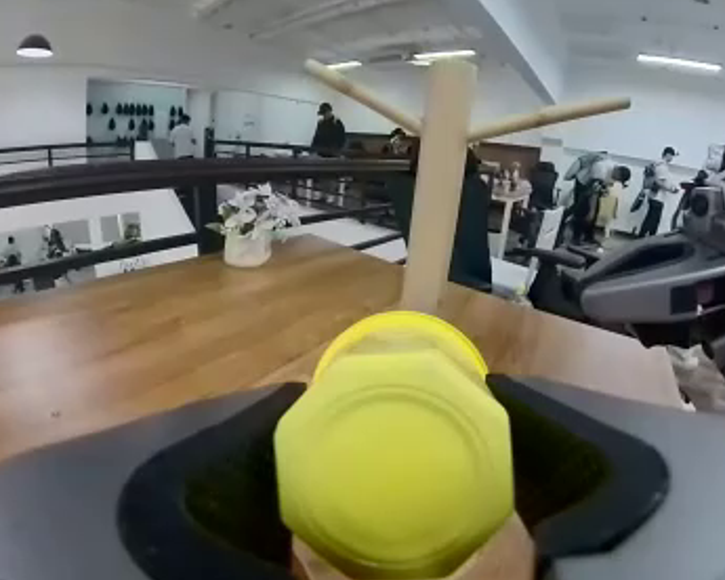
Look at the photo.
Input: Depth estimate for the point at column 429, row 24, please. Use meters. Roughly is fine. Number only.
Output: 4.08
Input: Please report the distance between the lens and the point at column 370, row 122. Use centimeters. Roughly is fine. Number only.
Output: 570
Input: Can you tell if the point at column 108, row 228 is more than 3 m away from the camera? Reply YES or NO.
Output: YES
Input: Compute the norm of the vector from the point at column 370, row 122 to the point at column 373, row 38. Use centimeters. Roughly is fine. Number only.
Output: 172
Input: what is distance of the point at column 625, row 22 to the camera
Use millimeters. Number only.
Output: 2443
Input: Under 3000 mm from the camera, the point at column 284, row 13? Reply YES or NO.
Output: NO
